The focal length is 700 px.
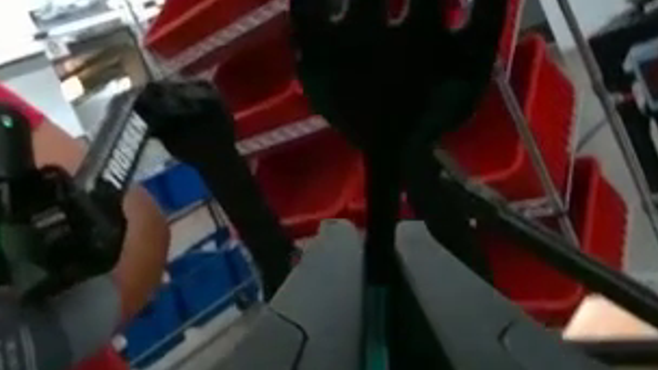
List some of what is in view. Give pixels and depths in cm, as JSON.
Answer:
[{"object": "fork", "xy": [382, 59], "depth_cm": 9.2}]

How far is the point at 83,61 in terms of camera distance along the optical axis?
134.67 inches

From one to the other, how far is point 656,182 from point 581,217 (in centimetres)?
131.4

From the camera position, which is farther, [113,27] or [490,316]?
[113,27]

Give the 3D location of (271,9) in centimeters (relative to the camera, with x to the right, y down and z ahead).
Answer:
(-17.4, -52.5, 204.6)

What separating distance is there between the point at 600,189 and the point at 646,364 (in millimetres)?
1394

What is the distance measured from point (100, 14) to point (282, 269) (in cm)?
297.8

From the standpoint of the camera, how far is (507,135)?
68.91 inches

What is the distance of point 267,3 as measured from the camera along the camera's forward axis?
6.714ft

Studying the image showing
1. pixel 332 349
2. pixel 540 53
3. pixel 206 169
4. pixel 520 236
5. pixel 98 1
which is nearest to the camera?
pixel 332 349

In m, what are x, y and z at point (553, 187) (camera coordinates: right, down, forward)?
(0.548, 0.002, 1.739)

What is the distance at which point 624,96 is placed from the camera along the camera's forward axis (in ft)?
9.191

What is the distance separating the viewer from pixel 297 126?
2.188m

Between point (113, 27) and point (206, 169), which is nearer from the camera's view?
point (206, 169)

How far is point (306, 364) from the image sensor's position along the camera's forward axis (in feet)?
0.208

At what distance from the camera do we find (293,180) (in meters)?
2.511

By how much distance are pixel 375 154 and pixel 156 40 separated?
2.394 m

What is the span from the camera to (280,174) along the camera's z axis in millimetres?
2529
